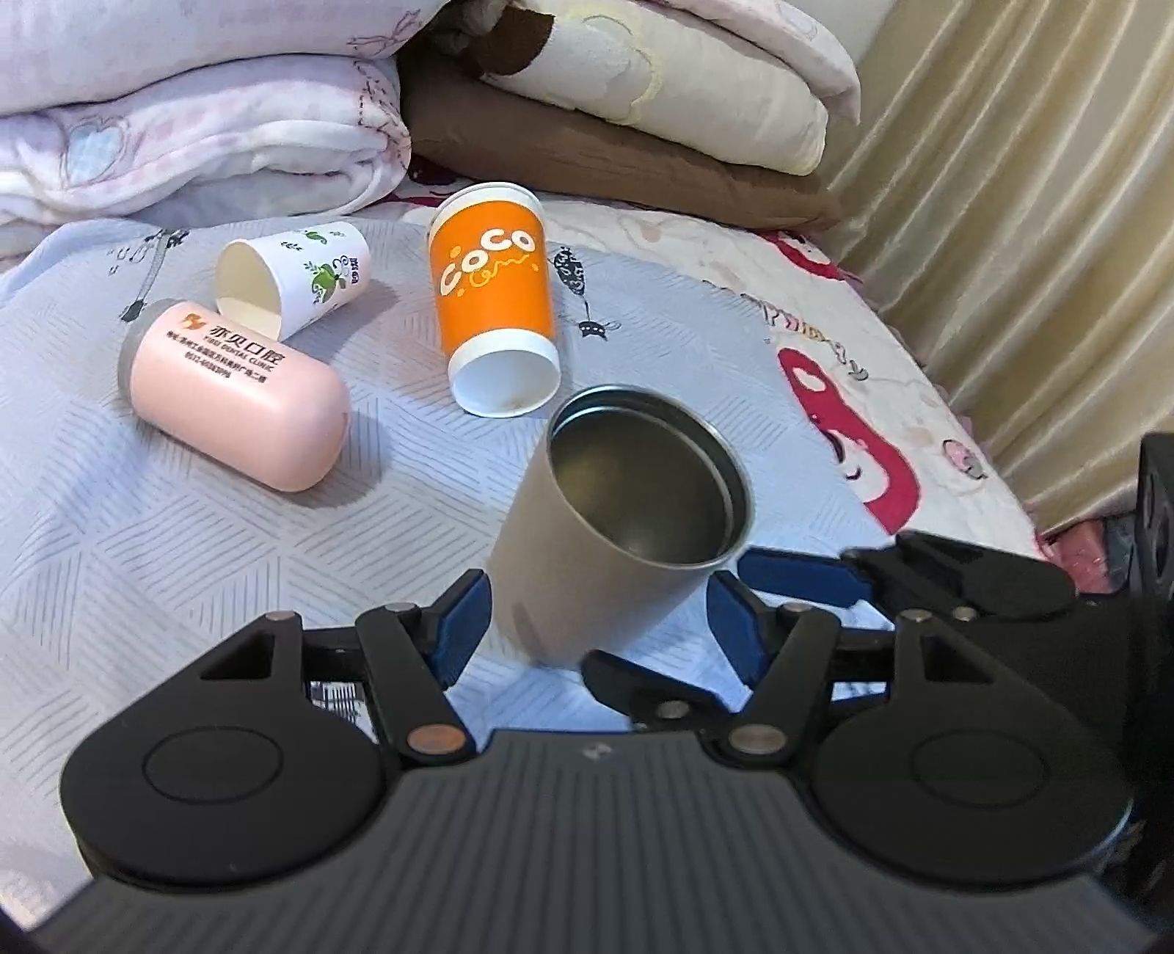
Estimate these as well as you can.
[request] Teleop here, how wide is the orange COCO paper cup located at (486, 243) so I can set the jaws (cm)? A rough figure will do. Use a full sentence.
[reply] The real width of the orange COCO paper cup located at (486, 243) is roughly 6 centimetres.
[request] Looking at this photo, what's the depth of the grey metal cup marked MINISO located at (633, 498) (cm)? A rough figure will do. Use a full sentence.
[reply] In camera coordinates, the grey metal cup marked MINISO located at (633, 498) has a depth of 19 centimetres.
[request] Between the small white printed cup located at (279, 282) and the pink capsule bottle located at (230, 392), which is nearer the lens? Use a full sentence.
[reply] Of the small white printed cup located at (279, 282) and the pink capsule bottle located at (230, 392), the one nearer the lens is the pink capsule bottle.
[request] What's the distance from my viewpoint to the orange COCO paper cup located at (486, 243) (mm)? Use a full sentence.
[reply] From the lens, the orange COCO paper cup located at (486, 243) is about 297 millimetres away.
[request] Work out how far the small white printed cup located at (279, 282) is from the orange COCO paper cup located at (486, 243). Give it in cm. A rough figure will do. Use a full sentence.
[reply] The vector from the small white printed cup located at (279, 282) to the orange COCO paper cup located at (486, 243) has a length of 12 centimetres.
